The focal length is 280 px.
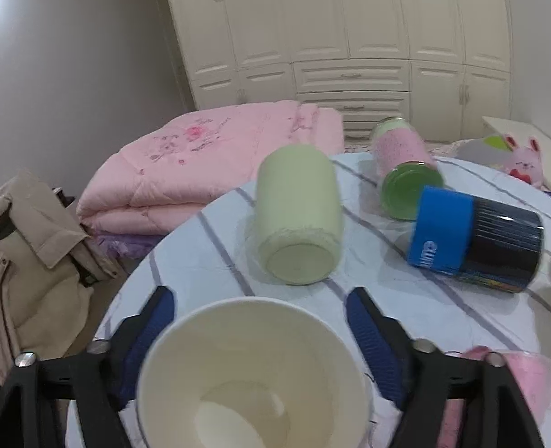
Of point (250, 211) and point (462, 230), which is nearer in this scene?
point (462, 230)

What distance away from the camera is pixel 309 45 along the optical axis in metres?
1.524

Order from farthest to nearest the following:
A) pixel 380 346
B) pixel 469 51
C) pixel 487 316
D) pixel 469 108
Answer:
pixel 469 108, pixel 469 51, pixel 487 316, pixel 380 346

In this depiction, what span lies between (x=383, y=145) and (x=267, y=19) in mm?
1735

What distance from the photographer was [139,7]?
7.079 feet

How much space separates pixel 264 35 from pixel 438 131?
1.339 m

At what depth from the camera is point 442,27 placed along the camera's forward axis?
1167 millimetres

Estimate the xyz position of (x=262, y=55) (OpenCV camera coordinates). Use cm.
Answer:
(-7.5, -113.8, 164.2)

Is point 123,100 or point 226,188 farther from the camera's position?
point 123,100

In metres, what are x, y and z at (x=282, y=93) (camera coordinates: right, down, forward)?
(0.055, -0.900, 1.782)

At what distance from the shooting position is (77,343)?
1.699ft

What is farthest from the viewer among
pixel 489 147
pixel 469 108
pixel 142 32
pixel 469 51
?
pixel 142 32

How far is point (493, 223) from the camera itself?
14.9 cm

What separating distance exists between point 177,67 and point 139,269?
3581 millimetres

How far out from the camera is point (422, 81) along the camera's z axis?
4.739ft

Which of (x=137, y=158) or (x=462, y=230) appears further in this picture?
(x=137, y=158)

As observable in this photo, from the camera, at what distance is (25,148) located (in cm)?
141.5

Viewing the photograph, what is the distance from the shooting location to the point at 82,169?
6.574ft

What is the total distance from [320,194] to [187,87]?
3589mm

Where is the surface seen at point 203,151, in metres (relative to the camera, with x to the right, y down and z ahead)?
(-0.246, -0.249, 0.915)

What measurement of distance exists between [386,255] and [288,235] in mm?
95

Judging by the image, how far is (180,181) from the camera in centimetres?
77.0

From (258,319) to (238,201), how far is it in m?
0.237
